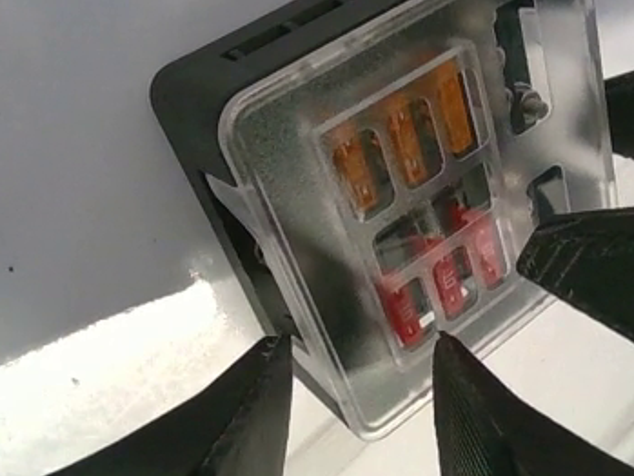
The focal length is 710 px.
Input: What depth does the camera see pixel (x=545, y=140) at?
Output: around 151 mm
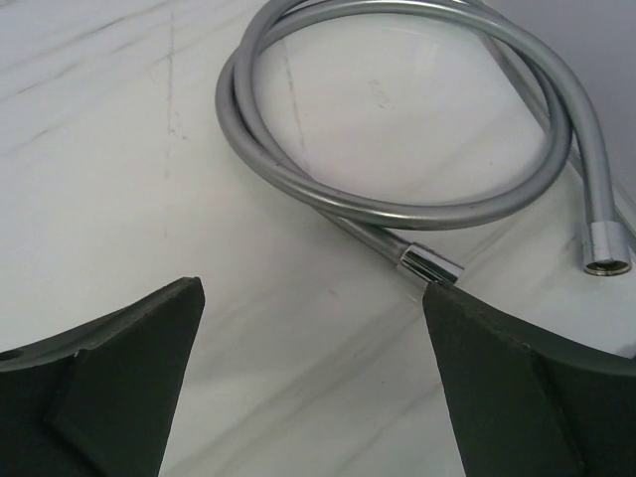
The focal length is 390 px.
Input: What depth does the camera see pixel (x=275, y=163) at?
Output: around 227 mm
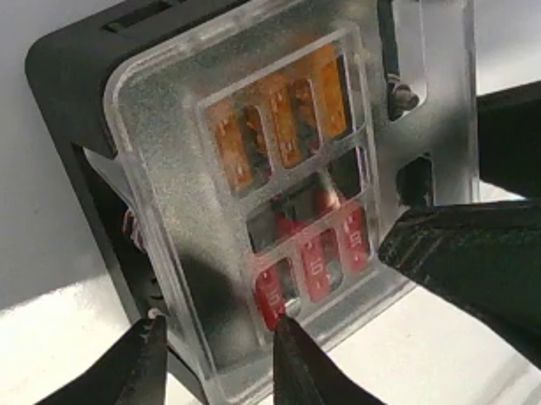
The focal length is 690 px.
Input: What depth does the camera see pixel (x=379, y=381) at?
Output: around 251 mm
